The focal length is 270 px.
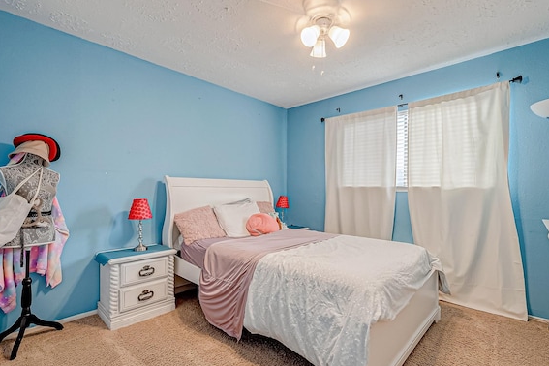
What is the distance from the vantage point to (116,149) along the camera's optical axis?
2740 mm

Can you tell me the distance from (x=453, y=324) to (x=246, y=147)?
3.15 metres

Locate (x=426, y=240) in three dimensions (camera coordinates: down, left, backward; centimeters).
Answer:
(66, -173, -294)

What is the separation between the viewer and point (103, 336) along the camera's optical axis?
218cm

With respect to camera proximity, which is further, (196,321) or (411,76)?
(411,76)

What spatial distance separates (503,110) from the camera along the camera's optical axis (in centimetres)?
253

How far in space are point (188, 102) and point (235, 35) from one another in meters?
1.16

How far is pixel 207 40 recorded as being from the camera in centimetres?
252

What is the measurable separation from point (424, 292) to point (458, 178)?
1.39 meters

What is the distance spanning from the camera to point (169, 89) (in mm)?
3132

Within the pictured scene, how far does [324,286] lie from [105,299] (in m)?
2.10

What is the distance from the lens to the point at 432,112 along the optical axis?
2.97m

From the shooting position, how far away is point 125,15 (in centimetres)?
221

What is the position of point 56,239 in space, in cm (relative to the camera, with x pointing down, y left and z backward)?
(47, 180, -226)

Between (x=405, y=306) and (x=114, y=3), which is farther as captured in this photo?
(x=114, y=3)

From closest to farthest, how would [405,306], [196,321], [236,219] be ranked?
[405,306] < [196,321] < [236,219]

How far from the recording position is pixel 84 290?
2519 mm

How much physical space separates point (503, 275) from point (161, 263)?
3313 mm

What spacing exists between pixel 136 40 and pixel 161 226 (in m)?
1.88

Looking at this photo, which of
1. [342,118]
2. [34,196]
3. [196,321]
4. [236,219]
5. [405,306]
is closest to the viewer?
[405,306]

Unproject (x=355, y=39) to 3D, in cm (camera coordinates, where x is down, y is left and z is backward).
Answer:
(-131, -75, -243)

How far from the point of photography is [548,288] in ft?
7.48

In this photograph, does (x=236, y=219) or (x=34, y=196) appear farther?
(x=236, y=219)
